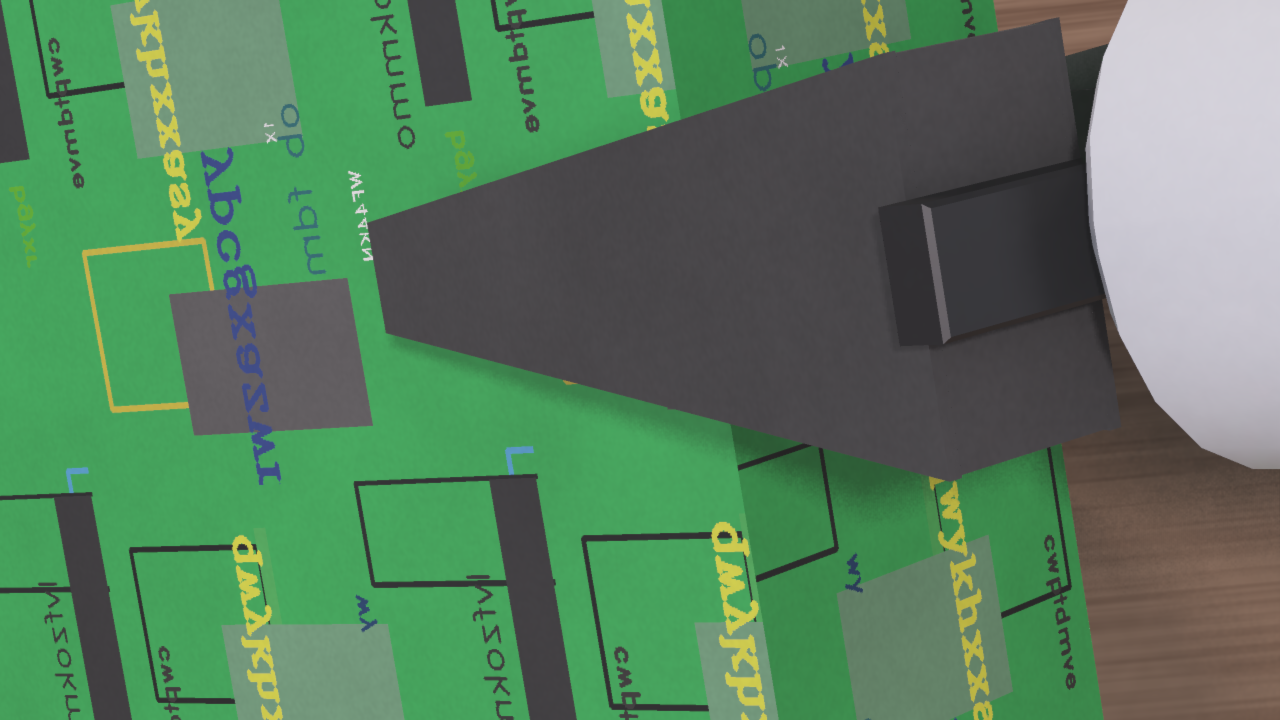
<question>Depth reading at the point at (751, 425)?</question>
<answer>around 34.7 centimeters</answer>
<question>Depth-wise, which is further back, the point at (98, 403) or the point at (1120, 378)?</question>
<answer>the point at (1120, 378)</answer>
<question>Camera-to-point at (1166, 415) range?</question>
<answer>around 69.1 centimeters</answer>
